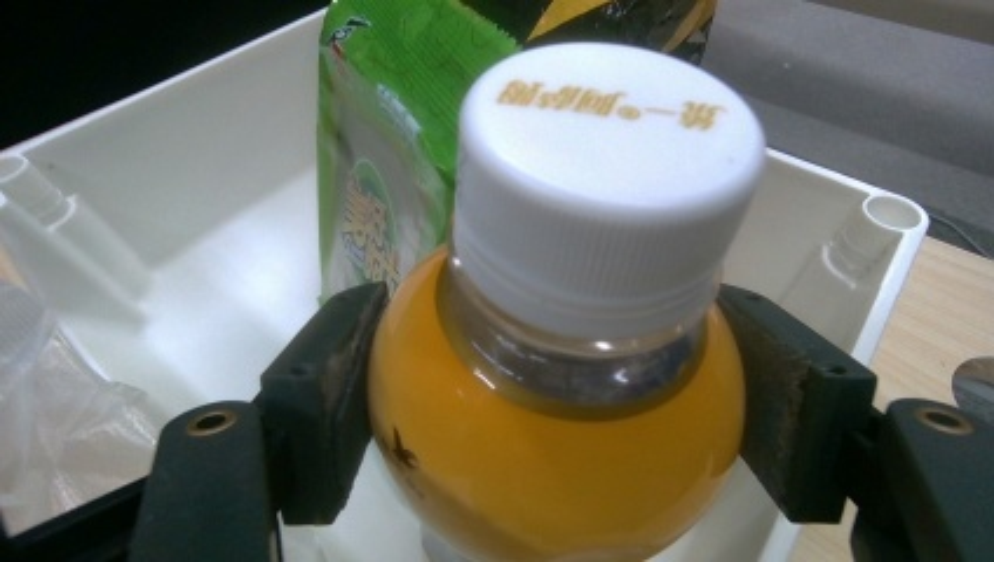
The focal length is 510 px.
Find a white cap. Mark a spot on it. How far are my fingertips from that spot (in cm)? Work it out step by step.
Where the fingertips would meet: pixel (536, 311), depth ≈ 11.2 cm
White cap: pixel (613, 146), depth ≈ 4.9 cm
Ahead = object depth − fingertip depth = 4.9 − 11.2 = -6.3 cm
Right of the fingertips ≈ 0.2 cm
Down from the fingertips ≈ -2.0 cm
Straight-line distance = √(ahead² + right² + down²) = √((-6.3)² + 0.2² + (-2.0)²) = 6.6 cm
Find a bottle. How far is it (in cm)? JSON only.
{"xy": [556, 392], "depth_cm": 6.2}
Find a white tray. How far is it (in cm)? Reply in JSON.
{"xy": [188, 162], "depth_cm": 25.3}
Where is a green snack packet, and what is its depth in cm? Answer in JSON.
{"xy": [409, 50], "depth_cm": 12.6}
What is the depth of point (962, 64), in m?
1.531
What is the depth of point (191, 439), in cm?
6.1
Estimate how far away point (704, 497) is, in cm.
7.1
